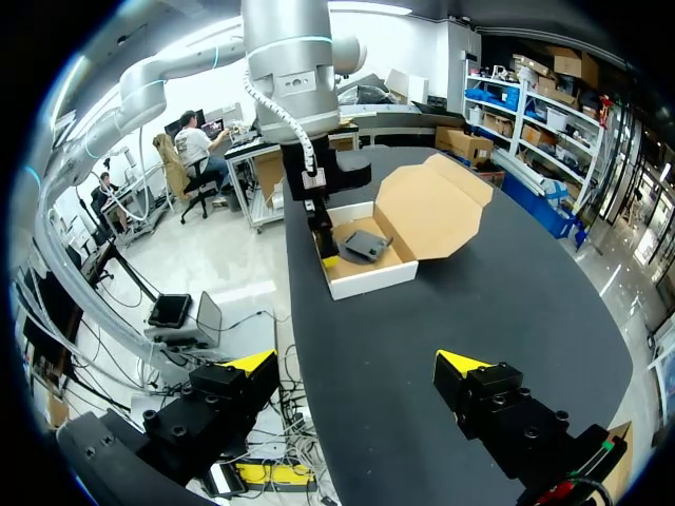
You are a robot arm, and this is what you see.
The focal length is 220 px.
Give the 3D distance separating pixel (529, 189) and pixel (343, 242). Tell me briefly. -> Around 248.5 centimetres, point to point.
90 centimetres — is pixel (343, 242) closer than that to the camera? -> yes
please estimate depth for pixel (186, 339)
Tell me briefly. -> Around 83.9 centimetres.
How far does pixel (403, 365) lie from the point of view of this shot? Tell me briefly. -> Roughly 27.3 centimetres from the viewpoint.
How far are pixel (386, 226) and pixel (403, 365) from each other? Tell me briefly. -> Around 27.0 centimetres.
